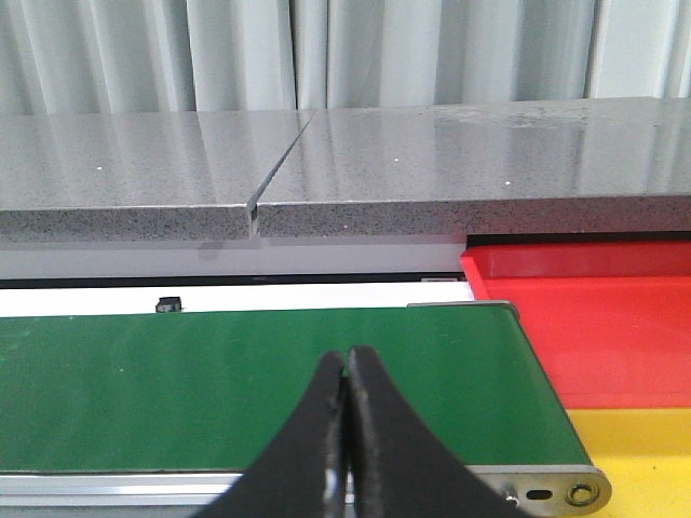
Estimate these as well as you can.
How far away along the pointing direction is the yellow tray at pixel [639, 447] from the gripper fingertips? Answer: 17.5 centimeters
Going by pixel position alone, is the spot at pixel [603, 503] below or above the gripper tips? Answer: Below
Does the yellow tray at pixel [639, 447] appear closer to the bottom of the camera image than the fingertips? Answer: Yes
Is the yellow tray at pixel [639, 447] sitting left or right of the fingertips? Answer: Right
